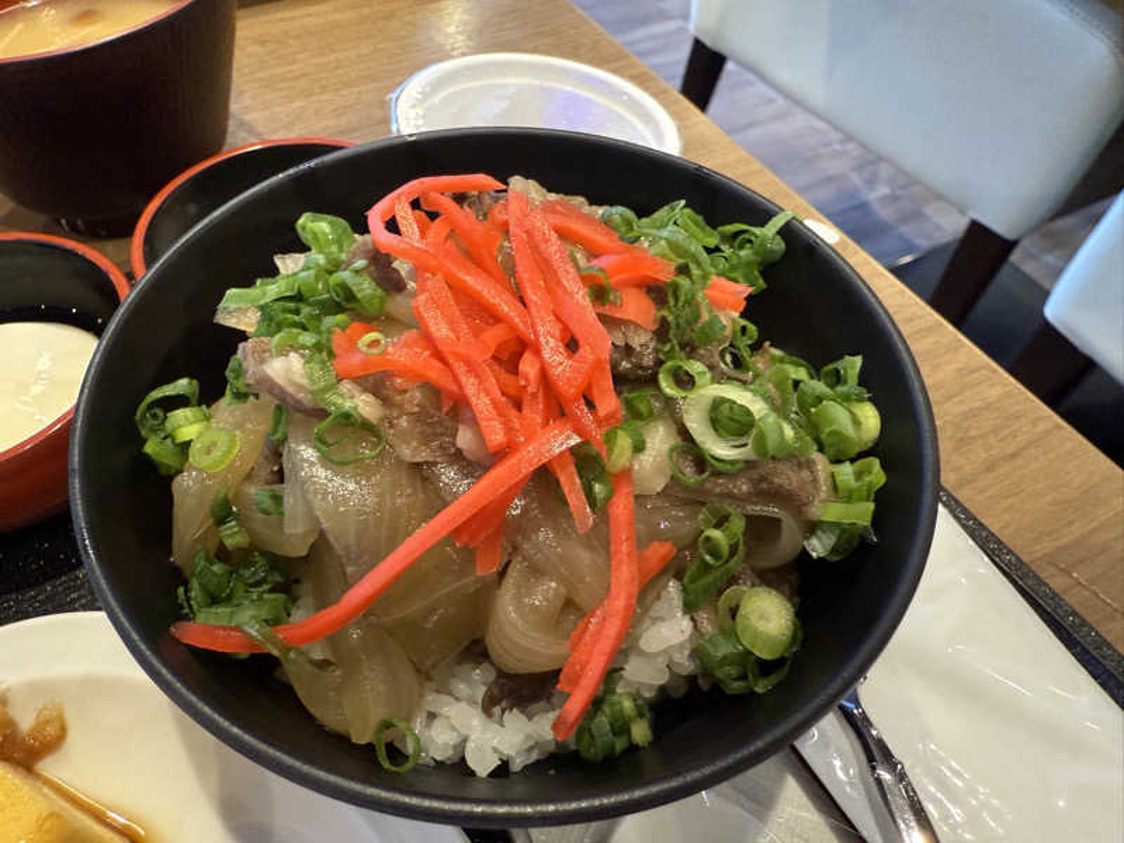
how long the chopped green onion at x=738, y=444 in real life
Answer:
It comes to about 0.021 m.
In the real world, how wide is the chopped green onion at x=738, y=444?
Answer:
It measures about 0.013 m.
